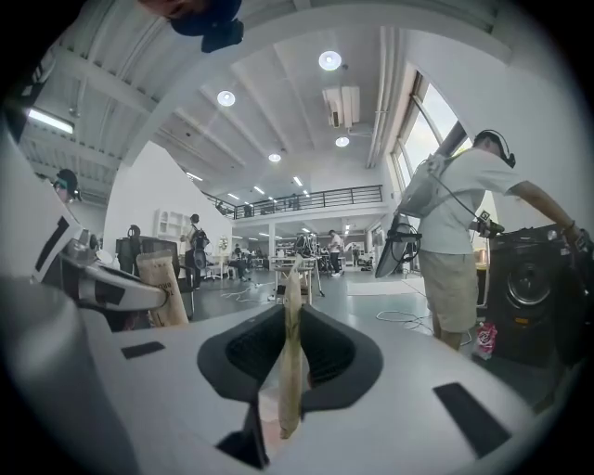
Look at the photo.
how much further back is point [371, 128] compared to point [174, 250] 222 centimetres.
Guess how far point [366, 181] is from the lens. 518 centimetres.
How far does point [352, 123] lie from the point of view of this shot? 391 centimetres.
Given point [372, 230] and point [406, 292], return the one farther from the camera. Point [372, 230].
